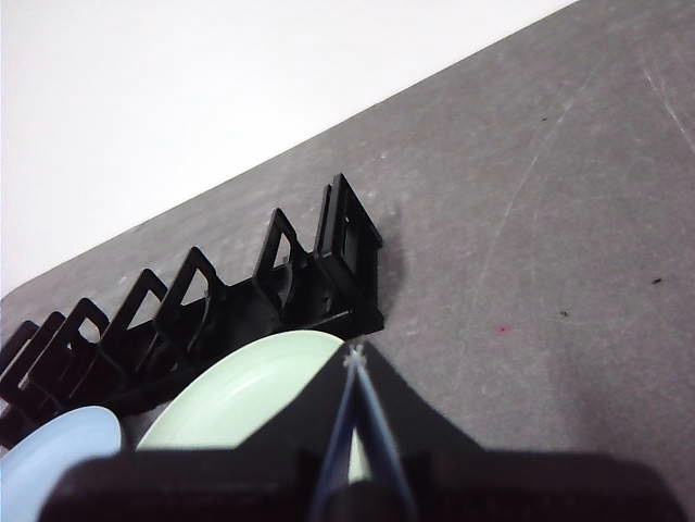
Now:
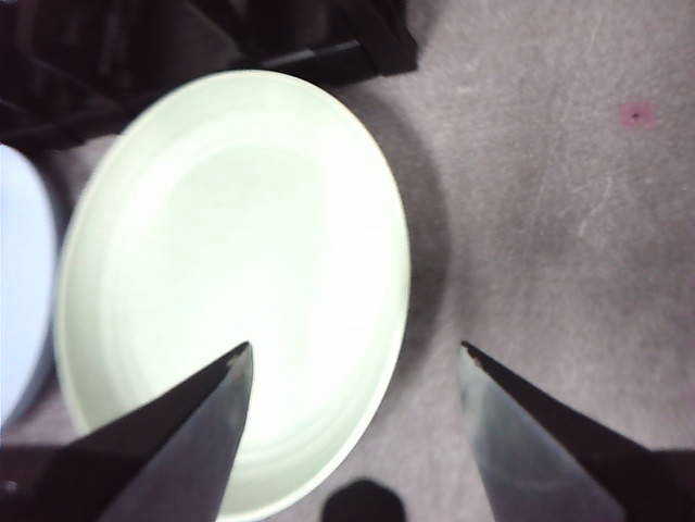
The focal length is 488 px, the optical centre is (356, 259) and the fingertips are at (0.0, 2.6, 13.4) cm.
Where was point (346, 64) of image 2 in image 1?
[342, 325]
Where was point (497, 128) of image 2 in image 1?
[430, 348]
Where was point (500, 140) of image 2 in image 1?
[432, 353]
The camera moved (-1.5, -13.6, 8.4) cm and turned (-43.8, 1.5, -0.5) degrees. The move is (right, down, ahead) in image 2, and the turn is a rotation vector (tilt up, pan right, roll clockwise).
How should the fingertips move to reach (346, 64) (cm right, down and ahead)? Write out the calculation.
Same point in image 1: (342, 325)
Lens distortion: small
With the camera's turn undone = (342, 325) rotated by (43.8, -1.5, 0.5) degrees = (325, -97)
Disparity in y = -97 - 64 = -161 px
Pixels from centre = -97 - 259 = -356 px
Depth = (focal length × move down - pixels from centre × move ahead) / disparity = (488 × (-13.6) - (-356) × 8.4) / (-161) = (-6636.8 - (-2990.4)) / (-161) = -3646.4 / (-161) = 22.6 cm
Right of the camera = (x - centre x) × depth / focal length = (346 - 356) × 22.6 / 488 = -0.5 cm
Down from the camera = (y - centre y) × depth / focal length = (64 - 259) × 22.6 / 488 = -9.0 cm
Offset = (right, down, depth) - fingertips = (-0.5, -9.0, 22.6) - (0.0, 2.6, 13.4) = (-0.5, -11.6, 9.2) cm
Between the fingers? no
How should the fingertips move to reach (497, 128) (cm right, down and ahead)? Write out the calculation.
Same point in image 1: (430, 348)
Lens distortion: small
With the camera's turn undone = (430, 348) rotated by (43.8, -1.5, 0.5) degrees = (429, -62)
Disparity in y = -62 - 128 = -190 px
Pixels from centre = -62 - 259 = -321 px
Depth = (focal length × move down - pixels from centre × move ahead) / disparity = (488 × (-13.6) - (-321) × 8.4) / (-190) = (-6636.8 - (-2696.4)) / (-190) = -3940.4 / (-190) = 20.7 cm
Right of the camera = (x - centre x) × depth / focal length = (497 - 356) × 20.7 / 488 = 6.0 cm
Down from the camera = (y - centre y) × depth / focal length = (128 - 259) × 20.7 / 488 = -5.6 cm
Offset = (right, down, depth) - fingertips = (6.0, -5.6, 20.7) - (0.0, 2.6, 13.4) = (6.0, -8.2, 7.3) cm
Between the fingers? no
